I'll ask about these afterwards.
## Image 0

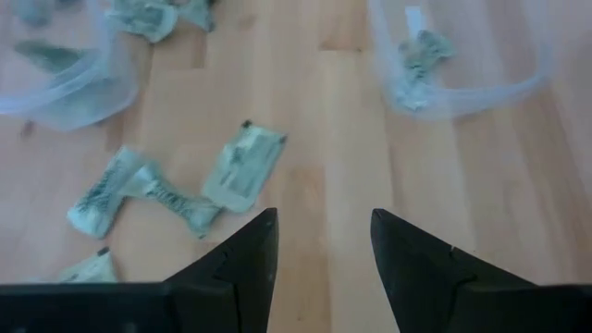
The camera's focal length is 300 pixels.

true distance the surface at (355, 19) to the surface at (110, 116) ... 200 mm.
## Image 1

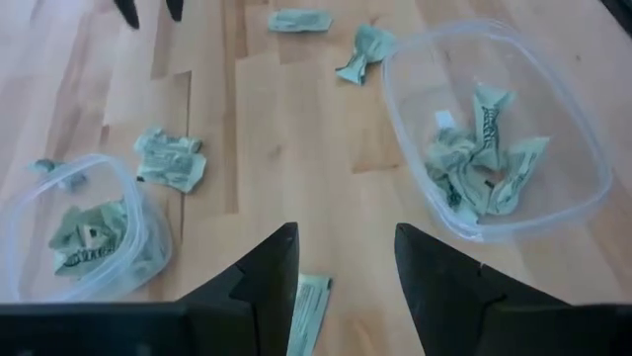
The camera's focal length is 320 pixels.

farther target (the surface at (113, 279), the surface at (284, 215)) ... The surface at (284, 215).
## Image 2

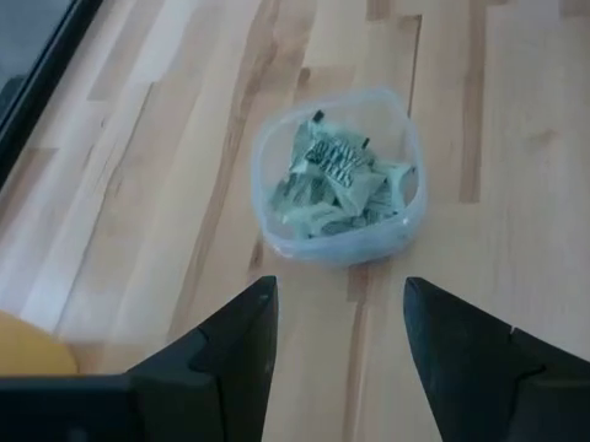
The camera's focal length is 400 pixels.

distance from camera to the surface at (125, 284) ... 275 mm.
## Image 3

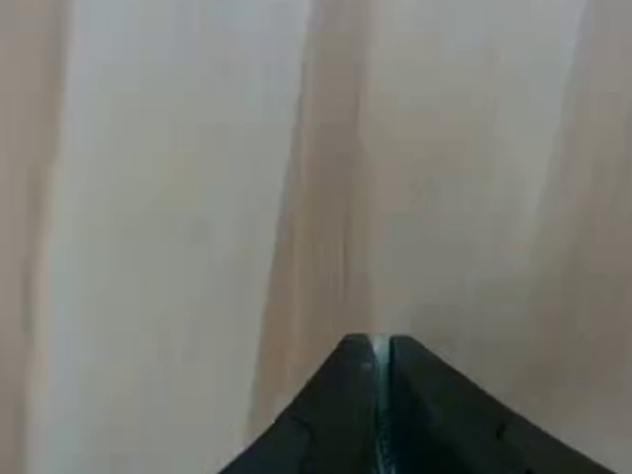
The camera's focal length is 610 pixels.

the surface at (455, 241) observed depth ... 111 mm.
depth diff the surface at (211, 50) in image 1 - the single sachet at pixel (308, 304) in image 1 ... 115 mm.
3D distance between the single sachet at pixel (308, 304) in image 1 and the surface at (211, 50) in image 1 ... 254 mm.
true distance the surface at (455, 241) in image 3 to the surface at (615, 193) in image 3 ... 29 mm.
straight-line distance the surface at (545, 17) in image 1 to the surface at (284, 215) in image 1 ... 273 mm.
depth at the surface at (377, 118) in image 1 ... 250 mm.
